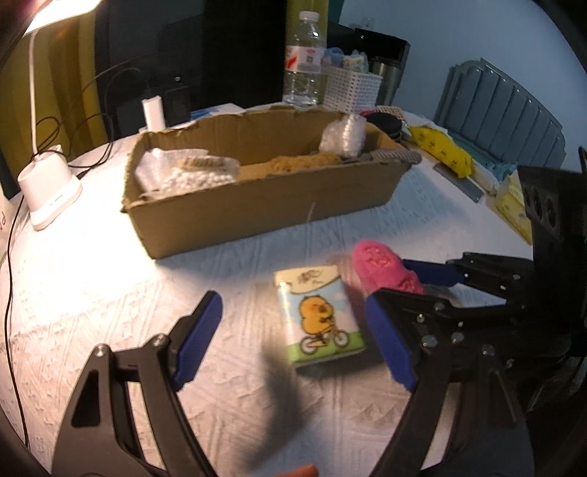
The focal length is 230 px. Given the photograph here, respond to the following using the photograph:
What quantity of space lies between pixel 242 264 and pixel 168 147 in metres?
0.154

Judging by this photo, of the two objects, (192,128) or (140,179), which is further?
(192,128)

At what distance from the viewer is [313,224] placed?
214mm

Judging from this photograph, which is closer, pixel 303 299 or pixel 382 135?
pixel 303 299

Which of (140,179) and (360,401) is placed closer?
(360,401)

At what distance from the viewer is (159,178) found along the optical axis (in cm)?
17.4

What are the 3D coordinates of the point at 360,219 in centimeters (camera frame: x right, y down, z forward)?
(7.2, -1.9, 22.7)

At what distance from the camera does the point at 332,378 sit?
0.125 metres

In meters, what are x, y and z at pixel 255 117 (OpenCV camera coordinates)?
(-0.041, -0.136, 0.228)

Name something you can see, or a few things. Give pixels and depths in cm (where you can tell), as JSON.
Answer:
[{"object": "white desk lamp", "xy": [48, 191]}, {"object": "white basket", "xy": [352, 88], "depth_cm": 38.2}, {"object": "water bottle", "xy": [305, 59]}, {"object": "bicycle", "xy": [326, 341], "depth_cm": 11.7}, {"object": "yellow pack", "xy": [444, 150], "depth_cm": 33.2}, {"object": "cardboard box", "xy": [257, 206], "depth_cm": 16.3}]

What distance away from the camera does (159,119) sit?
0.861ft

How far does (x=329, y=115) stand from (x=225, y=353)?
0.939ft

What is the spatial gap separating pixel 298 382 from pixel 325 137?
10.30 inches

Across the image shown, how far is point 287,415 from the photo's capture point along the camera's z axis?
0.106 metres

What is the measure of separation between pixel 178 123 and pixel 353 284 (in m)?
0.344

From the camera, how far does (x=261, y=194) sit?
0.153 meters

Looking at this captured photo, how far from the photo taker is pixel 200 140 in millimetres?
217

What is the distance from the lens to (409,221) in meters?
0.235
